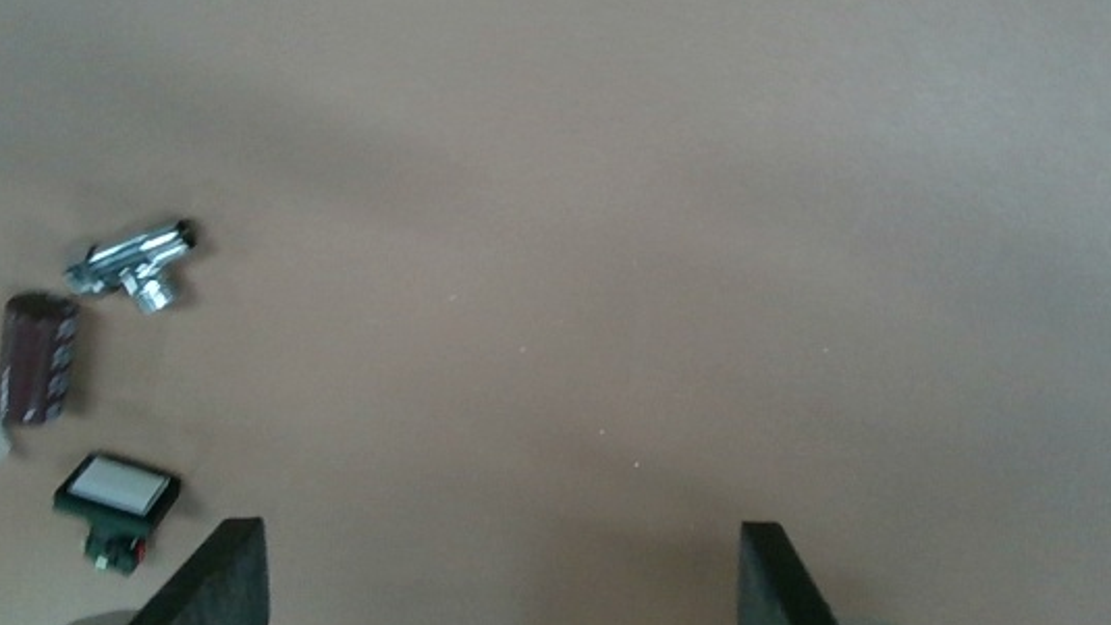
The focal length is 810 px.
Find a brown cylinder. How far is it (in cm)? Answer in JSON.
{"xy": [40, 320], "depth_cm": 37.5}
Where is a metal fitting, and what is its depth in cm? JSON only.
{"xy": [133, 262], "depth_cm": 36.9}
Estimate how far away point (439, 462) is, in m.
0.417
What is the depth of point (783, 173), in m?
0.365
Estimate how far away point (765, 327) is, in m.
0.388
